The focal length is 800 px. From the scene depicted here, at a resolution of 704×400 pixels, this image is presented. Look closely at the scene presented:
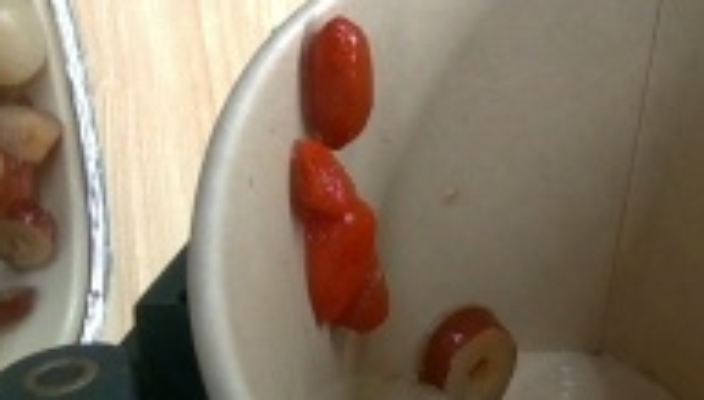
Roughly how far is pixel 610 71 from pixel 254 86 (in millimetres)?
54

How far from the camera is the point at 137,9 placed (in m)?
0.360

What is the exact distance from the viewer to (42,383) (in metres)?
0.072

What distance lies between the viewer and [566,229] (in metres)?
0.134

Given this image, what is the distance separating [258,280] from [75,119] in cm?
12.0

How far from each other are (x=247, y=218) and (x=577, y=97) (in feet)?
0.185

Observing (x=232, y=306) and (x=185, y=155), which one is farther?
(x=185, y=155)

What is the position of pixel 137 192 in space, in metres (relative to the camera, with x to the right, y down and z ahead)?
(-0.086, -0.003, 0.349)

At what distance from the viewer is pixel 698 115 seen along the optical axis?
4.16 inches

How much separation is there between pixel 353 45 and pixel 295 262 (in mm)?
25

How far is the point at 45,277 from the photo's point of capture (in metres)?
0.186

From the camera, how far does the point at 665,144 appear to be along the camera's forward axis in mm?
114

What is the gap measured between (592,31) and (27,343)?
136mm

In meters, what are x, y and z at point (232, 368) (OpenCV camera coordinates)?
(-0.009, 0.014, 0.068)

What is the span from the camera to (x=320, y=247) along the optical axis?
95 mm

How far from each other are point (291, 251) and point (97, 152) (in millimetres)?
111

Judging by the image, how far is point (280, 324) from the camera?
86 millimetres

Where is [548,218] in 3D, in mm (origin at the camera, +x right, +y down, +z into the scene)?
(33, 3, 131)

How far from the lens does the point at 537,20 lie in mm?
103
